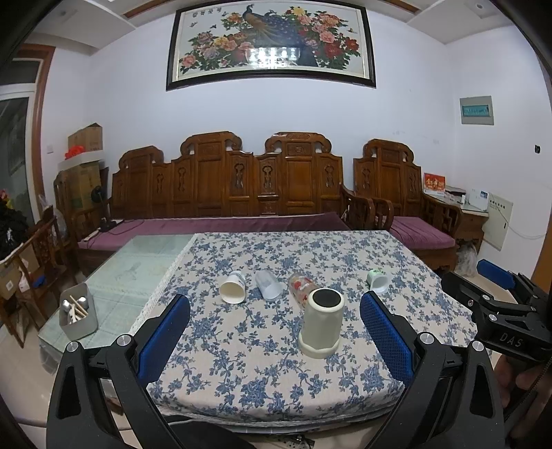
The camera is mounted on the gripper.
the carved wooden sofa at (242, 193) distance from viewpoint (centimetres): 163.0
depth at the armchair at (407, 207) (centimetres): 161.6
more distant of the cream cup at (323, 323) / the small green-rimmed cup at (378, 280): small green-rimmed cup
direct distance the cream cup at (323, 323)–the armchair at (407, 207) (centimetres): 171.7
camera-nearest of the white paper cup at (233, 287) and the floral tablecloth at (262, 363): floral tablecloth
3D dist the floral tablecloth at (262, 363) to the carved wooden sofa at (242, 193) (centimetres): 140.4
